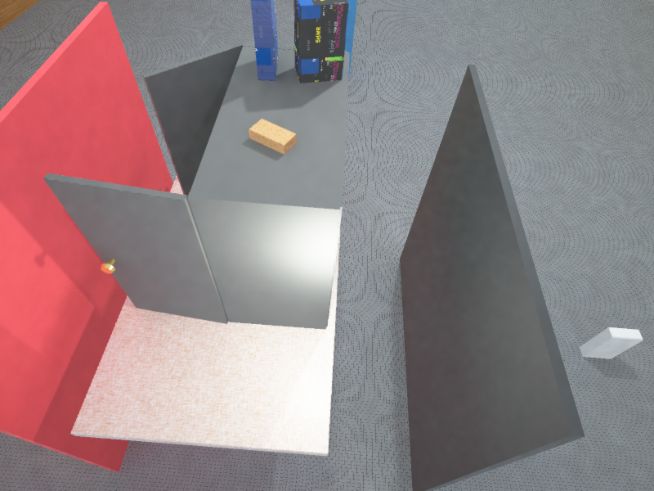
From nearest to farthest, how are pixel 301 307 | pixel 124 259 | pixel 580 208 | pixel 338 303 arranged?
pixel 124 259
pixel 301 307
pixel 338 303
pixel 580 208

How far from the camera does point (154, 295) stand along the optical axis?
98.0 centimetres

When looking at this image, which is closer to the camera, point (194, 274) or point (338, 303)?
point (194, 274)

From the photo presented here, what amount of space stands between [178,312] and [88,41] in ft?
2.400

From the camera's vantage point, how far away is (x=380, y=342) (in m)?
1.705

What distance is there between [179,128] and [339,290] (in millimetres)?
1070

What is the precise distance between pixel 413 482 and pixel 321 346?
74.0 cm

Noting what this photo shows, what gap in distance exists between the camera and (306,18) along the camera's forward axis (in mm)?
775

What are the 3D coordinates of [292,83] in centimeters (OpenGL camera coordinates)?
(-7.7, 36.0, -88.3)

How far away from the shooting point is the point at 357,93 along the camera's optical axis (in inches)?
109.85

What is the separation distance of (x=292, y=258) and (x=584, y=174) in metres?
2.340

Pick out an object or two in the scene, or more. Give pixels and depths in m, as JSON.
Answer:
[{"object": "box", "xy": [272, 136], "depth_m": 0.738}]

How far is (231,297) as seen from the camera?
94.0cm

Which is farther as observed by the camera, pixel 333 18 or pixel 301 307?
pixel 301 307

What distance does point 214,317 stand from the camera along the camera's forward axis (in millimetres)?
1023

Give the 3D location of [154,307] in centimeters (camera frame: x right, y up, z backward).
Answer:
(-45.1, -16.1, -103.6)

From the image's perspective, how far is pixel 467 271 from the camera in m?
1.033

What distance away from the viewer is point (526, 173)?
239.2 cm
